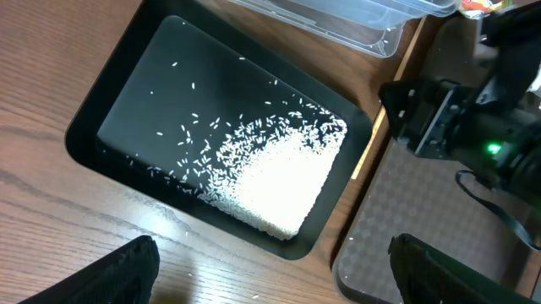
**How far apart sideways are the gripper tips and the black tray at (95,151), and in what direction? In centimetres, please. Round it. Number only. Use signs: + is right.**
-19

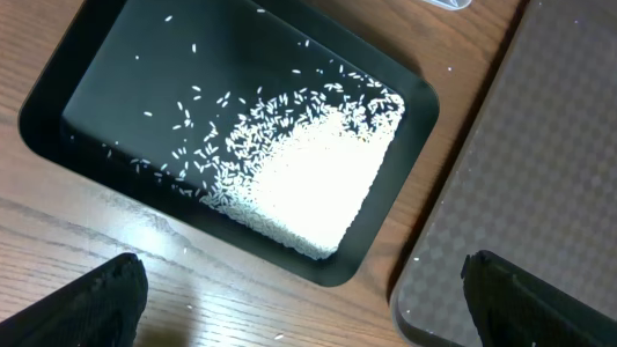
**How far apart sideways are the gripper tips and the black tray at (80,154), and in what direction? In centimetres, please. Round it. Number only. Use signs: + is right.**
-17

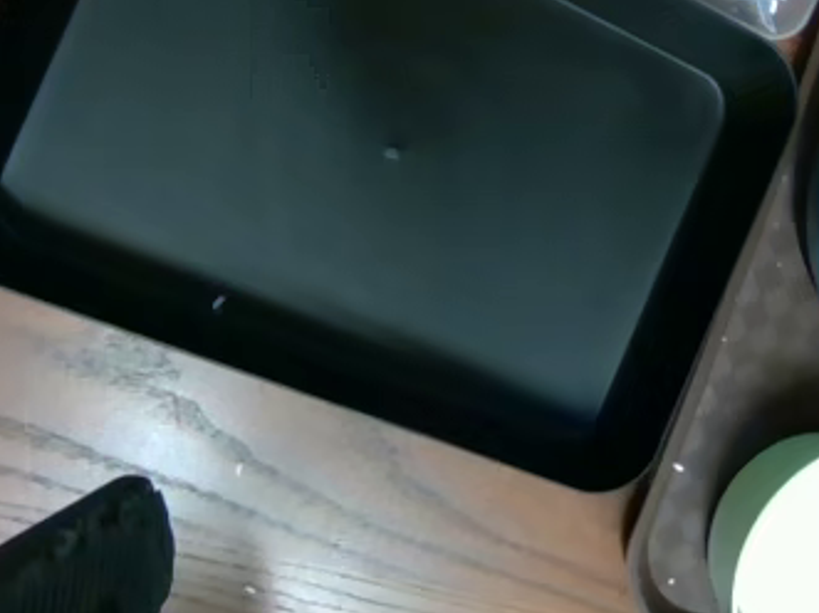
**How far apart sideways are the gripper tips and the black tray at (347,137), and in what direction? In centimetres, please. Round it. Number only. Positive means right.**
-6

